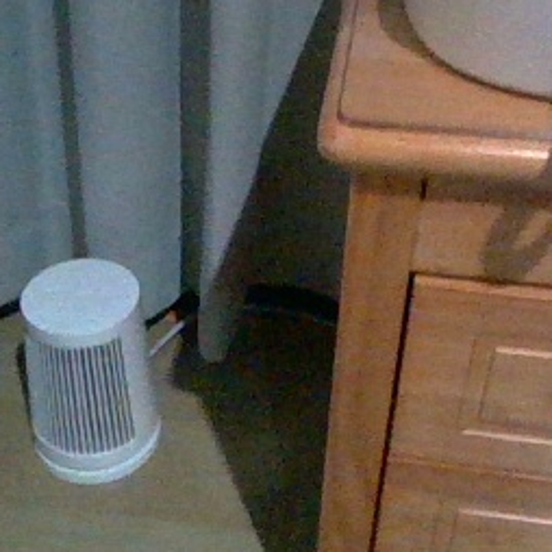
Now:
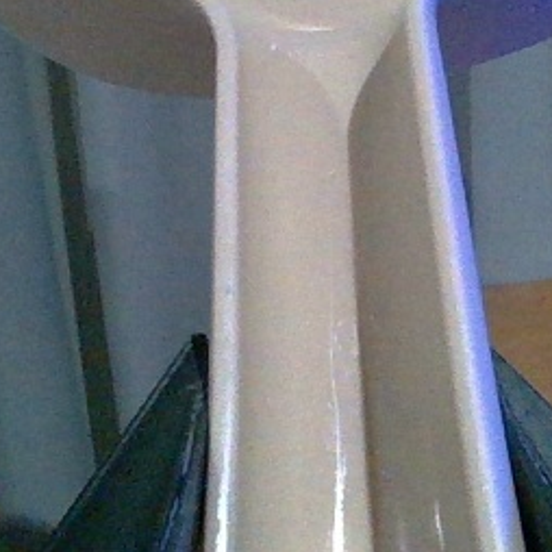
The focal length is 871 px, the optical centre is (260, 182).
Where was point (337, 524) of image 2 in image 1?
moved
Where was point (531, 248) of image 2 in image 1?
out of view
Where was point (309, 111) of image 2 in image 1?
out of view
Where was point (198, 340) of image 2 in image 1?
on the gripper
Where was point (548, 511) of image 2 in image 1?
on the gripper
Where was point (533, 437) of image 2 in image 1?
on the gripper
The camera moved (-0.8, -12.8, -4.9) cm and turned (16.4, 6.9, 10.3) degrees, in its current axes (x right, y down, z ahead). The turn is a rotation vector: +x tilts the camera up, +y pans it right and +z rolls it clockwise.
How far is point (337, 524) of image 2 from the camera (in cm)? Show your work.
Match in image 1: it moved, so can't triangulate
Estimated depth ≈ 8.9 cm
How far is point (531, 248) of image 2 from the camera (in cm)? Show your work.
Match in image 1: out of view, so can't triangulate
Estimated depth ≈ 81.7 cm
